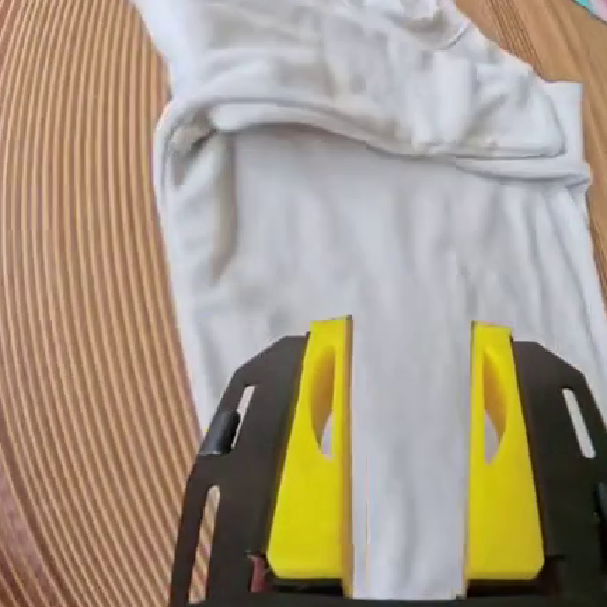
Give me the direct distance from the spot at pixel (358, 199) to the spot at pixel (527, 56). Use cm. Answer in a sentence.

The distance of the spot at pixel (358, 199) from the spot at pixel (527, 56) is about 43.5 cm.

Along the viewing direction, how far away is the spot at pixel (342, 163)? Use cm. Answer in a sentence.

From the viewpoint of this photo, the spot at pixel (342, 163) is 34.8 cm away.

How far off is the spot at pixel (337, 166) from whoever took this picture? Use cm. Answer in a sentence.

From where the picture was taken, the spot at pixel (337, 166) is about 34.6 cm away.

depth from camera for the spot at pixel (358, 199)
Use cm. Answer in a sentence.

The estimated depth of the spot at pixel (358, 199) from the camera is 34.5 cm.

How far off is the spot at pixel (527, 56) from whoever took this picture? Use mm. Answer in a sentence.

The distance between the lens and the spot at pixel (527, 56) is 483 mm.

